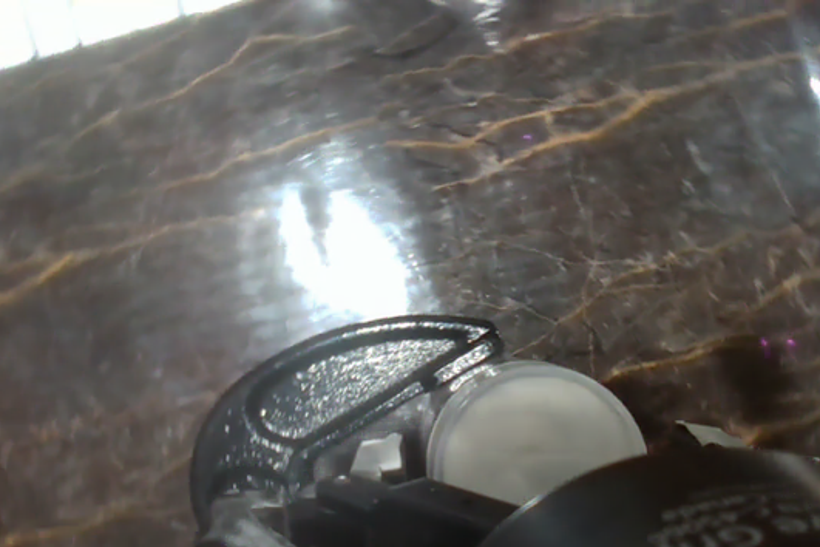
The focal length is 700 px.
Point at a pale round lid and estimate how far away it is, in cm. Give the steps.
Location: (535, 427)
Endpoints: (429, 468), (610, 393)
Span in the image = sqrt((610 - 429)^2 + (468 - 393)^2) = 196 px
Real span: about 6.1 cm
Distance from the camera = focal length * real span / span in the image = 700 * 6.1 / 196 = 21.8 cm
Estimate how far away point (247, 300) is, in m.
0.294
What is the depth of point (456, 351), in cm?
27.2
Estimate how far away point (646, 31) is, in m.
0.305
